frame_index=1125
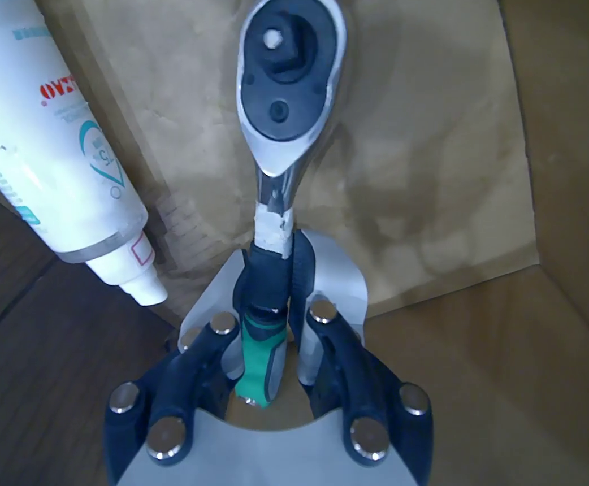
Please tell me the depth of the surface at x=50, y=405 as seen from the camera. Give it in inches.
4.6 inches

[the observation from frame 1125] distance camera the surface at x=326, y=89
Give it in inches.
3.2 inches

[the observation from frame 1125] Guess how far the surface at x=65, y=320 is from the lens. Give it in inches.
5.4 inches

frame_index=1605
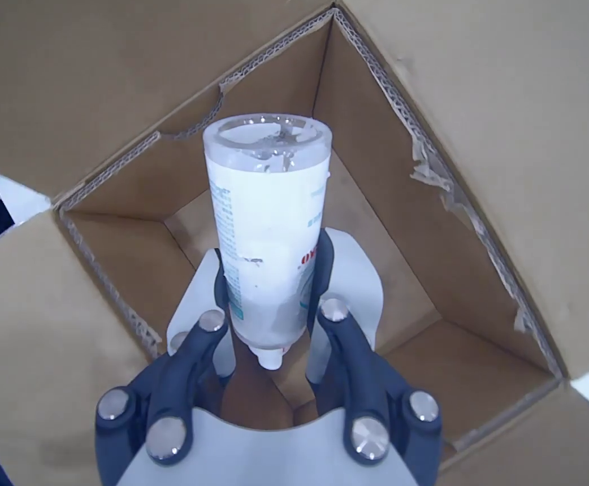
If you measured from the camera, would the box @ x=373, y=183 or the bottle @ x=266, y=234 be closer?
The bottle

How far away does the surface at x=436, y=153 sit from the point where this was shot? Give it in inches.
6.8 inches

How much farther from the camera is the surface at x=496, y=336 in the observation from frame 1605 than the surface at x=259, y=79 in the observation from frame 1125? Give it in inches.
5.9 inches

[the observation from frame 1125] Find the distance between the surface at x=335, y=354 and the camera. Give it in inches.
3.1 inches

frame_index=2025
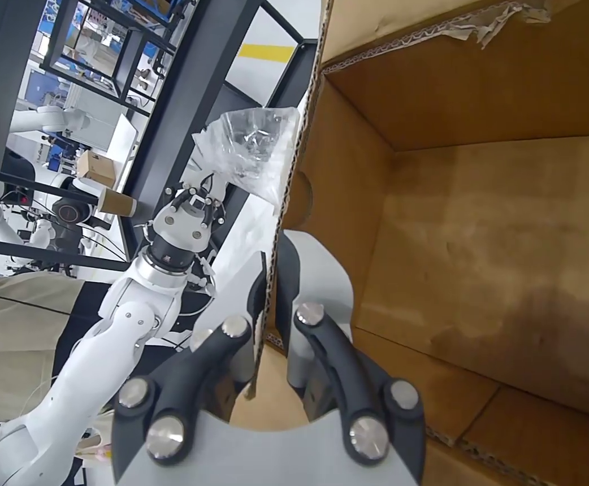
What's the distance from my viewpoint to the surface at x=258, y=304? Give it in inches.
3.9 inches

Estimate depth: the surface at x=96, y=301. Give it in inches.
27.1 inches

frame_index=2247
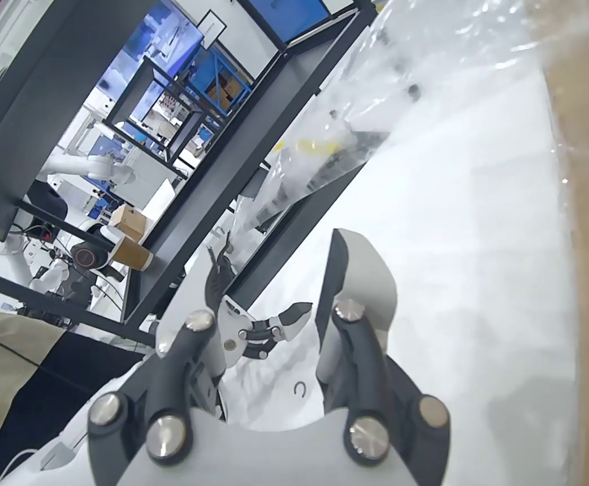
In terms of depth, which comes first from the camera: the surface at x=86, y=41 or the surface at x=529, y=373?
The surface at x=529, y=373

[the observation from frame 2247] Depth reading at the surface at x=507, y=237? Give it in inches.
9.8 inches

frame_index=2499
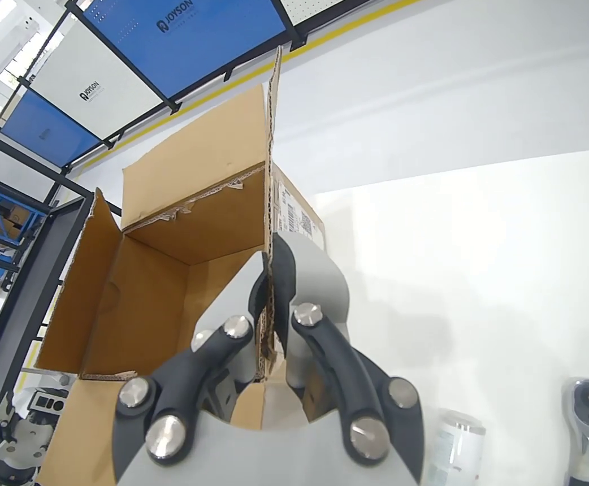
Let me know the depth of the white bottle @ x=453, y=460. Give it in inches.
9.2 inches

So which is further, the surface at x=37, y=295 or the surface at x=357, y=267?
The surface at x=37, y=295

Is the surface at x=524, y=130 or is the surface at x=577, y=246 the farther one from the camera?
The surface at x=524, y=130

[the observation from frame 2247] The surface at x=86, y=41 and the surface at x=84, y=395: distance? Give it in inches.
27.1 inches

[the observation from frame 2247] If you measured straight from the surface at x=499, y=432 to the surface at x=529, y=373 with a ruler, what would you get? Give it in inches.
1.8 inches

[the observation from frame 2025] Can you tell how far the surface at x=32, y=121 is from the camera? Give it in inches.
42.9 inches

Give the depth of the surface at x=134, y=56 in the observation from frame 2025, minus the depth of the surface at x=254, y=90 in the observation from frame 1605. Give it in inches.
39.9 inches

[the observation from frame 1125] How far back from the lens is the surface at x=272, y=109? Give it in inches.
3.3 inches

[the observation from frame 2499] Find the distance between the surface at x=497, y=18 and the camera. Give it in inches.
47.2 inches

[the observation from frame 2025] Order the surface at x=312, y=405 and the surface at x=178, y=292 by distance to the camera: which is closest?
The surface at x=312, y=405

